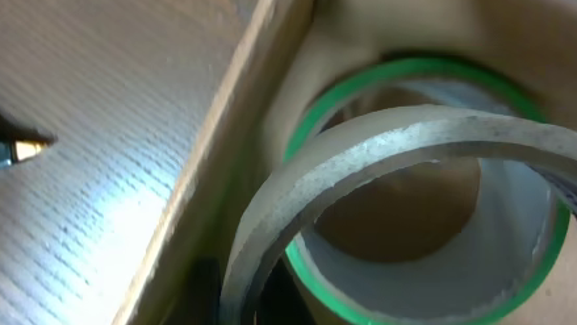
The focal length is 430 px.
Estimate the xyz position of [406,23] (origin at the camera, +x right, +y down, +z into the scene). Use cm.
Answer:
(4.8, -5.6, 17.4)

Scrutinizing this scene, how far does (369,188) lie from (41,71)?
0.159 metres

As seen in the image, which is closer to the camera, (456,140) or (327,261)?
(456,140)

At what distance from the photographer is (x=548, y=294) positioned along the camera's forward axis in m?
0.193

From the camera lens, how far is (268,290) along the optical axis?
7.9cm

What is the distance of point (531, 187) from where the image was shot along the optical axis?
0.144 meters

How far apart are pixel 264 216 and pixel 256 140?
3.85 inches

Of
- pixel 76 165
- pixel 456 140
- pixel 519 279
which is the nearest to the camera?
pixel 456 140

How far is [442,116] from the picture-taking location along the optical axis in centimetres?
7.7

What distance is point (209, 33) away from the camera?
18.2 centimetres

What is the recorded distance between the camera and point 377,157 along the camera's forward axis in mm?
73

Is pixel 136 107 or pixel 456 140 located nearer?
pixel 456 140

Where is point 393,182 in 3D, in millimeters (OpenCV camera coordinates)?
(44, 8, 188)

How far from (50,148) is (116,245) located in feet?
0.181

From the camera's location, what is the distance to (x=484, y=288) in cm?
15.0

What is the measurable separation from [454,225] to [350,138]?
128 mm

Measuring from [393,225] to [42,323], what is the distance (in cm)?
17.2

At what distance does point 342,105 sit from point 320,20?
4.4 centimetres

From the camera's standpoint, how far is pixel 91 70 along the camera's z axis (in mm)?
185

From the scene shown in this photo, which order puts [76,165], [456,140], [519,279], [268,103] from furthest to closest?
[76,165] > [268,103] > [519,279] > [456,140]

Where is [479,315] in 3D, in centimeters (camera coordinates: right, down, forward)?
(5.9, 4.7, 14.2)

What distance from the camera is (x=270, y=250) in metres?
0.076
